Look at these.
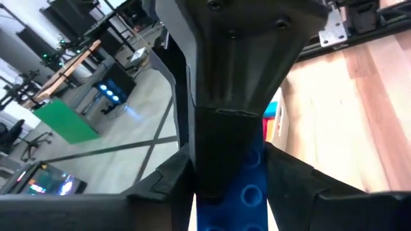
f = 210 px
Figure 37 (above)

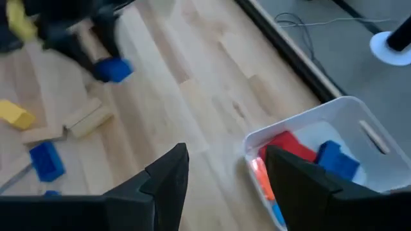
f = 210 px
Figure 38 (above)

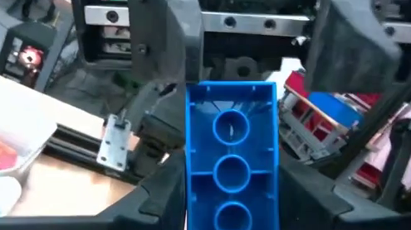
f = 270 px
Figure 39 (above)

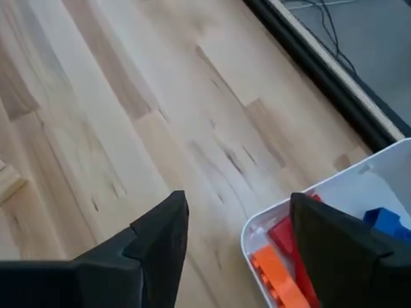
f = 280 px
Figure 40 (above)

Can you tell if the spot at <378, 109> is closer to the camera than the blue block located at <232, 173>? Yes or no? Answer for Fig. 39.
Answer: No
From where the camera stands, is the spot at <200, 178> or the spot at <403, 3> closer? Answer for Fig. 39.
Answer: spot at <200, 178>
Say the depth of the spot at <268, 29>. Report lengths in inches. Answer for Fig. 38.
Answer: 18.0
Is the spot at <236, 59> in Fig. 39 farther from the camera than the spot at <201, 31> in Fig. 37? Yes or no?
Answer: Yes
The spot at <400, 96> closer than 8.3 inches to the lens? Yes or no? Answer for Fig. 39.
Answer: No
